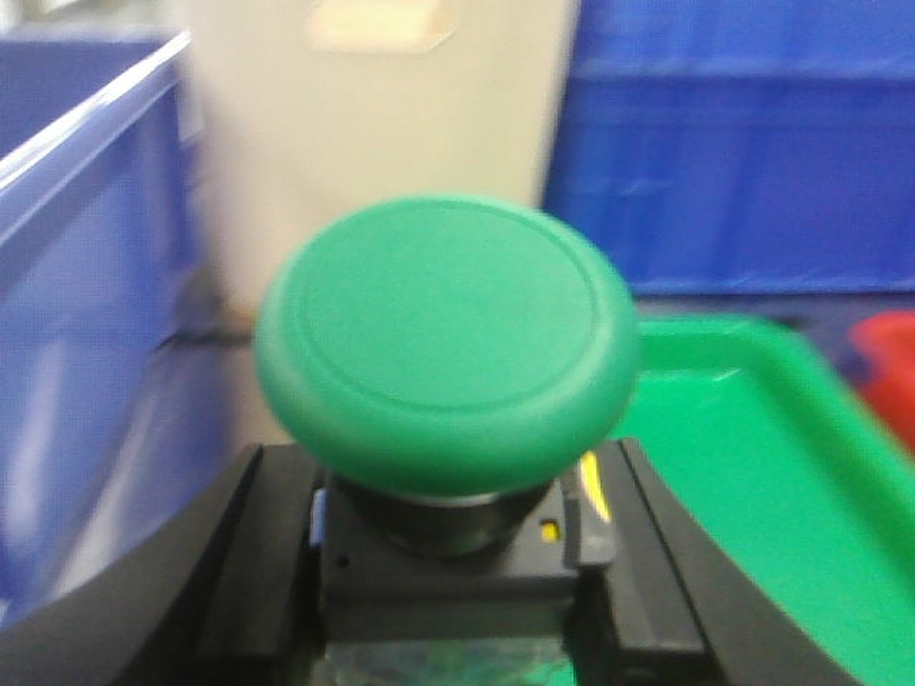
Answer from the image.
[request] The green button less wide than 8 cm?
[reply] Yes.
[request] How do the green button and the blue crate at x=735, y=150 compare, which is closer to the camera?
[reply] The green button is in front.
